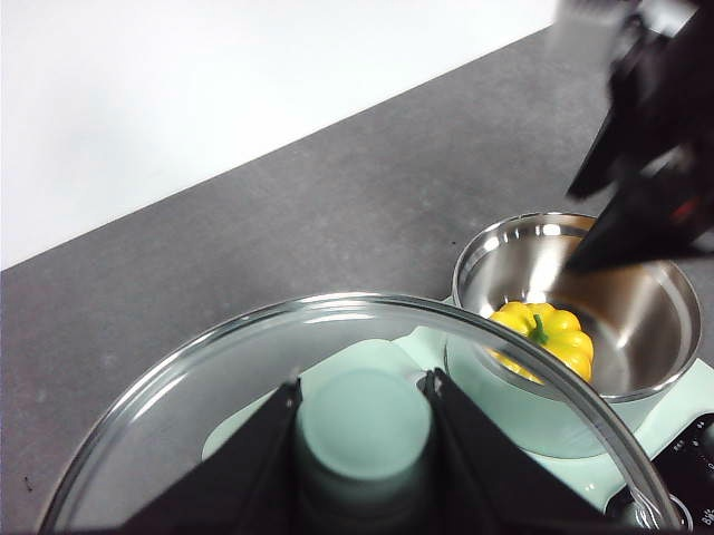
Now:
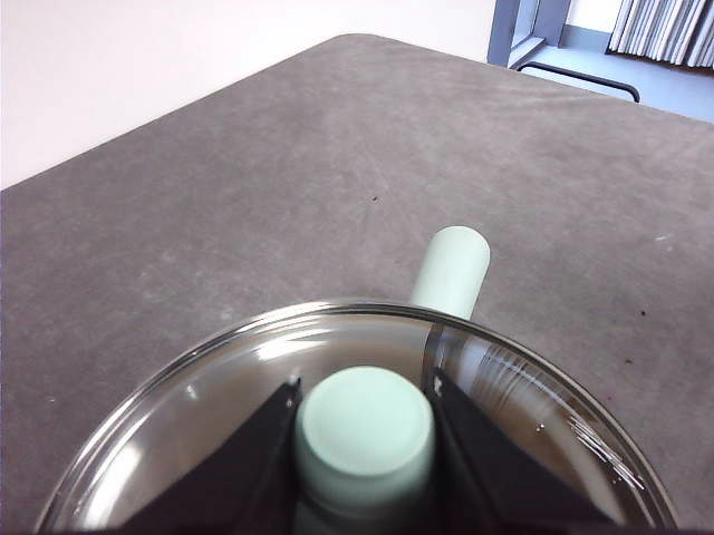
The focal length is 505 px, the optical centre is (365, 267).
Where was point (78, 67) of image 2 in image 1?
[393, 44]
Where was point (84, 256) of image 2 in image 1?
[387, 173]
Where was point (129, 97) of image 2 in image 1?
[416, 65]
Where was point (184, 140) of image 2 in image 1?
[448, 100]
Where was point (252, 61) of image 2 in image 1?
[503, 38]
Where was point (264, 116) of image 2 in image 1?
[507, 86]
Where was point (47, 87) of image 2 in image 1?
[373, 57]
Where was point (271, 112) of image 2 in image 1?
[513, 82]
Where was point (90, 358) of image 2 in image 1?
[396, 233]
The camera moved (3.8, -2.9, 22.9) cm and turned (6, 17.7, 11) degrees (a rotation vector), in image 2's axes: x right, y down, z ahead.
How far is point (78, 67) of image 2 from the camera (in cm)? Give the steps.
In image 1: (393, 44)
Lens distortion: small
Corrected for the turn = (393, 44) rotated by (-6, -17.7, -11) degrees = (198, 110)
Shift in x = 198 − 78 = 120 px
Pixels from centre = 198 − 365 = -167 px
Depth = (focal length × move right − pixels from centre × move ahead) / shift = (505 × 3.8 − (-167) × 22.9) / 120 = (1919 − (-3824.3)) / 120 = 5743.3 / 120 = 47.9 cm
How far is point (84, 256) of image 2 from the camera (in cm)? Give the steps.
In image 1: (387, 173)
Lens distortion: small
Corrected for the turn = (387, 173) rotated by (-6, -17.7, -11) degrees = (215, 237)
Shift in x = 215 − 84 = 131 px
Pixels from centre = 215 − 365 = -150 px
Depth = (focal length × move right − pixels from centre × move ahead) / shift = (505 × 3.8 − (-150) × 22.9) / 131 = (1919 − (-3435)) / 131 = 5354 / 131 = 40.9 cm
